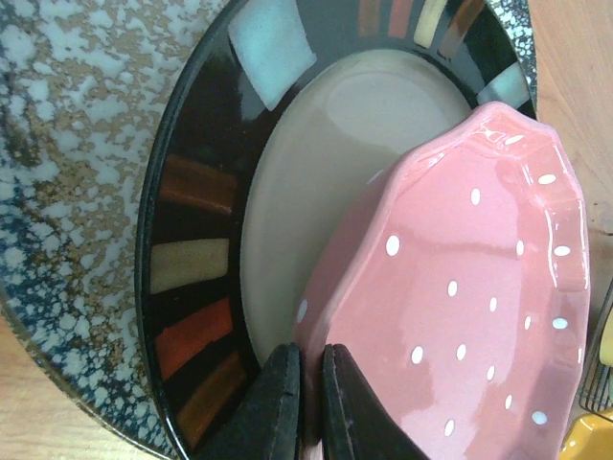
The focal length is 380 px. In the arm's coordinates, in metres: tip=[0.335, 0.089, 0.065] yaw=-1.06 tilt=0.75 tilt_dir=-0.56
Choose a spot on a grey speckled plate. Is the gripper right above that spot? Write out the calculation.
Grey speckled plate: pixel (90, 67)
Going straight down, the gripper lands at: (241, 330)
Error right in the picture ≈ -0.038 m
Error up in the picture ≈ 0.077 m
Picture right, in the arm's axes = (cos(yaw), sin(yaw)) = (cos(-1.06), sin(-1.06)) = (0.489, -0.872)
Picture up, in the arm's axes = (-sin(yaw), cos(yaw)) = (0.872, 0.489)
Move = error right × picture right + error up × picture up = -0.038 × (0.489, -0.872) + 0.077 × (0.872, 0.489) = (0.049, 0.071) m
Target = tip + move = (0.335, 0.089) + (0.049, 0.071) = (0.384, 0.160) m
Length of the move = √(0.049² + 0.071²) = 0.086 m
Lined up (within 0.02 m)? 0.086 ≥ 0.02, so no
